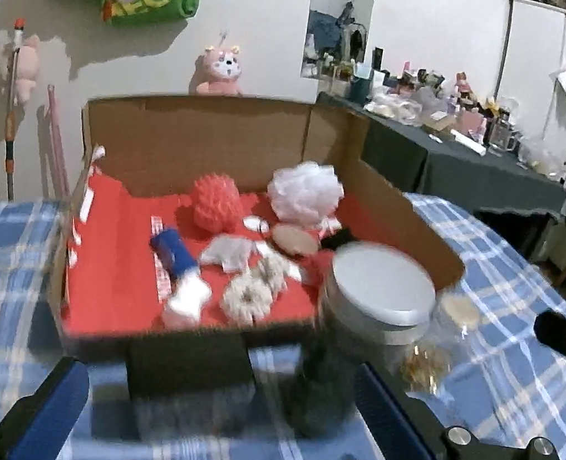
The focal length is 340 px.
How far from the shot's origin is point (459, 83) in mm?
1545

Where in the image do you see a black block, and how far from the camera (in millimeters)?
[190,367], 164 millimeters

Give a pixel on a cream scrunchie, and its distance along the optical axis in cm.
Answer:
(250,295), 27.4 cm

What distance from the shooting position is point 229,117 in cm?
41.2

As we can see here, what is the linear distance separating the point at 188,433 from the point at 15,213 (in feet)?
1.208

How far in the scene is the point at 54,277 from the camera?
0.193 meters

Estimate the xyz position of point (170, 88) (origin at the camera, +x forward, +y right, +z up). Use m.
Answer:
(1.162, -0.396, 0.538)

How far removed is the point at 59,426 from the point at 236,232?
1.076ft

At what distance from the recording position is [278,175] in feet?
1.427

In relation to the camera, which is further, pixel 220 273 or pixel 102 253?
pixel 220 273

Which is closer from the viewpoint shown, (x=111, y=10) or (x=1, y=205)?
(x=1, y=205)

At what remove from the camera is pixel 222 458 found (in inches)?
7.09

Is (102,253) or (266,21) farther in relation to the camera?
(266,21)

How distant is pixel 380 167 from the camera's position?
1063 millimetres

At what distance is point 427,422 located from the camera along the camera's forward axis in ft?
0.237

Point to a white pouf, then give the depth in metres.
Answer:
[304,195], 0.402 metres

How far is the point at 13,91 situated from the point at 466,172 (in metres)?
1.488

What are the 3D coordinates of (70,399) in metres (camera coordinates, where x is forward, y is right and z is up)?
(0.078, -0.061, -0.049)

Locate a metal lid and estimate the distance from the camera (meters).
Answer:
[377, 295], 0.152 meters

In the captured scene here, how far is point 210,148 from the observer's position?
42.5cm

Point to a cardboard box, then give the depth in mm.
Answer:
[199,133], 409 mm

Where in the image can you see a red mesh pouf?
(216,201)

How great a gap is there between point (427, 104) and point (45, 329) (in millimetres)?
1378
